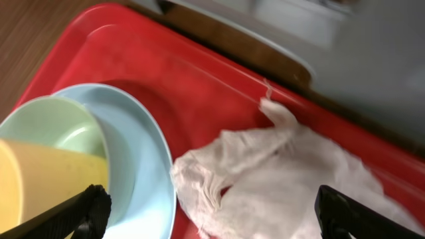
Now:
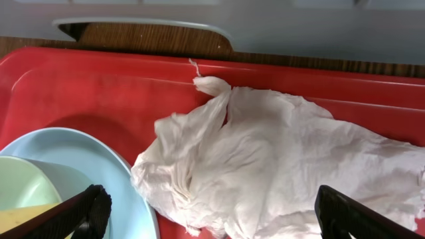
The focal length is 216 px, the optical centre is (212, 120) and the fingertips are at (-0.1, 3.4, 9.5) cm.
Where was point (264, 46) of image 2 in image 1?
[343, 97]
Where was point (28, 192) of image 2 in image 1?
[71, 133]
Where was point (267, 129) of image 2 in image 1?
[315, 177]
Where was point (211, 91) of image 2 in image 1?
[274, 118]
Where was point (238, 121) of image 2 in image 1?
[288, 158]
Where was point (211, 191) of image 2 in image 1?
[238, 210]
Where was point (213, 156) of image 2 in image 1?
[254, 181]
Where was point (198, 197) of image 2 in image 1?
[224, 210]
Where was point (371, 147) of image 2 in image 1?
out of view
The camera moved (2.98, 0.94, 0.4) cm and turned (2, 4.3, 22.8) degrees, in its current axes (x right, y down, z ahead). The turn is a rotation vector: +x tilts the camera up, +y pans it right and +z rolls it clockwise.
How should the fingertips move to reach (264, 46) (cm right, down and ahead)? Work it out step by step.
In image 1: (343, 97)
Lens distortion: small
With the camera's turn undone = (343, 97) rotated by (-2, -4.3, -22.8) degrees = (305, 62)
Shift in x = 305 - 264 = 41 px
Pixels from centre = 305 - 212 = 93 px
Depth = (focal length * move right - pixels from centre * move ahead) / shift = (216 * 2.98 - 93 * 0.4) / 41 = (643.68 - 37.2) / 41 = 606.48 / 41 = 14.8 cm
Right of the camera = (x - centre x) * depth / focal length = (264 - 212) * 14.8 / 216 = 3.6 cm
Down from the camera = (y - centre y) * depth / focal length = (46 - 120) * 14.8 / 216 = -5.1 cm
Offset = (right, down, depth) - fingertips = (3.6, -5.1, 14.8) - (-0.1, 3.4, 9.5) = (3.7, -8.5, 5.3) cm
Would the fingertips close on that exact spot? no
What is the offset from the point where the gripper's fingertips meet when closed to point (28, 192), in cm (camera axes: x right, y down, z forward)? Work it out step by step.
In image 1: (71, 133)
Lens distortion: small
With the camera's turn undone = (71, 133) rotated by (-2, -4.3, -22.8) degrees = (65, 202)
Shift in x = 65 - 28 = 37 px
Pixels from centre = 65 - 212 = -147 px
Depth = (focal length * move right - pixels from centre * move ahead) / shift = (216 * 2.98 - (-147) * 0.4) / 37 = (643.68 - (-58.8)) / 37 = 702.48 / 37 = 19.0 cm
Right of the camera ≈ -16.4 cm
Down from the camera ≈ 6.4 cm
Offset = (right, down, depth) - fingertips = (-16.4, 6.4, 19.0) - (-0.1, 3.4, 9.5) = (-16.3, 3.0, 9.5) cm
Would the fingertips close on that exact spot? no
